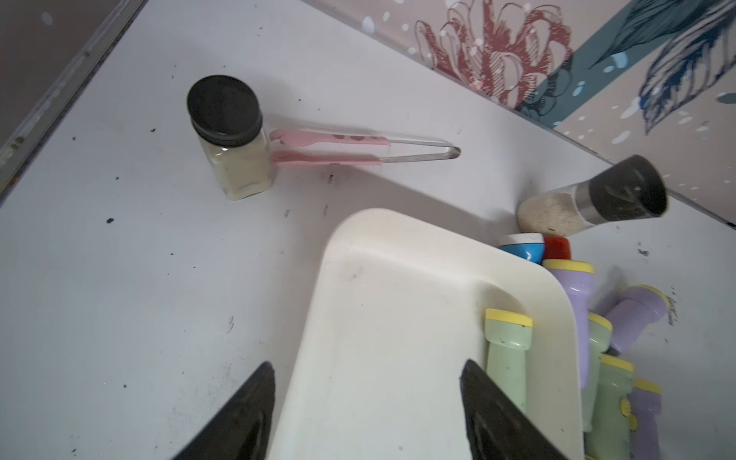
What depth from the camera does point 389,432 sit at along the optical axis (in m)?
0.240

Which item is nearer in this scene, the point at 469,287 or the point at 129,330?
the point at 129,330

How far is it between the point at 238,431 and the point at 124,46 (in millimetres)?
352

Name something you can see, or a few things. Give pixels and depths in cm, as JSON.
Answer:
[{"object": "tray", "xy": [378, 311], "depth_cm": 26.4}]

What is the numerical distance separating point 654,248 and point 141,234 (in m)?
0.735

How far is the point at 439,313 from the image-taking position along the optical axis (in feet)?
0.930

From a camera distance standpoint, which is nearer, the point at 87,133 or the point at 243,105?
the point at 243,105

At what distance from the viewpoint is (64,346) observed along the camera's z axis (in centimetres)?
18.9

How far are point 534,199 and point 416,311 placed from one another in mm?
216

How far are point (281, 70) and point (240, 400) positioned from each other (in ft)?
1.052

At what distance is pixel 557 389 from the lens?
0.244m

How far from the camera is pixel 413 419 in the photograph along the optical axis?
24.8 centimetres

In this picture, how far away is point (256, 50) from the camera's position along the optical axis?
29.9 cm

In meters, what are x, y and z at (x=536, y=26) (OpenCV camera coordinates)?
(0.230, -0.250, 0.347)

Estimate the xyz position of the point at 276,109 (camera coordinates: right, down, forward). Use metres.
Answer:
(-0.100, -0.121, 0.288)

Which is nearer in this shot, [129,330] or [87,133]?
[129,330]

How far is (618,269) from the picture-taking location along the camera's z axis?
1.337 ft

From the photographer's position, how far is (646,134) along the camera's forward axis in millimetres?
451
